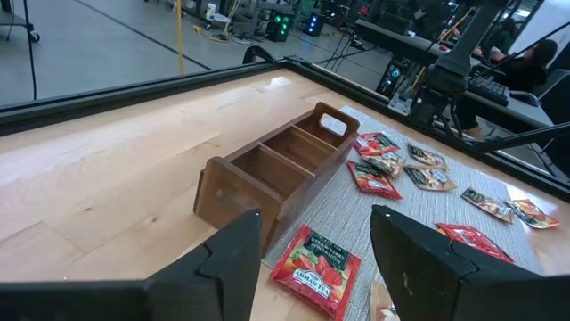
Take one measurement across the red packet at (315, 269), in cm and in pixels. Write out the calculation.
True span ≈ 6.5 cm
Endpoints: (286, 250), (351, 292)
Apparent span = √((351 - 286)² + (292 - 250)²) = 77 px
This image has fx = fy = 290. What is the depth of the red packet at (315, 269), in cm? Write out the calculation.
Depth = focal length × true span / apparent span = 290 × 6.5 / 77 = 24.5 cm
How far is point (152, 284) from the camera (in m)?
0.037
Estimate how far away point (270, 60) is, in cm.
72.1
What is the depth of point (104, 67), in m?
2.215
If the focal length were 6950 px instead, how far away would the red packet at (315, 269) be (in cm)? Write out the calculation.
Depth = focal length × true span / apparent span = 6950 × 6.5 / 77 = 586.7 cm
